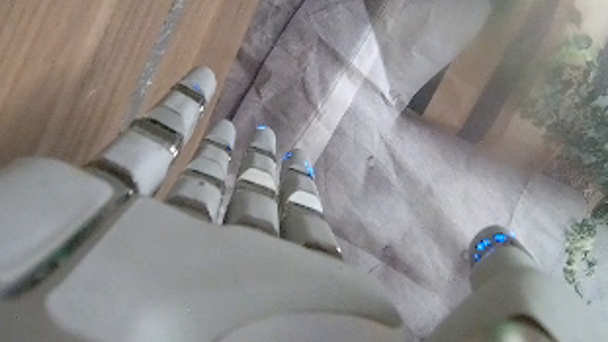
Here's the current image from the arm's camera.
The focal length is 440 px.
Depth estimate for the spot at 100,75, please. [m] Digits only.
0.206
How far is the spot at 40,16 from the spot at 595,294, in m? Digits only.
0.643
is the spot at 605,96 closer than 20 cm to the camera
No
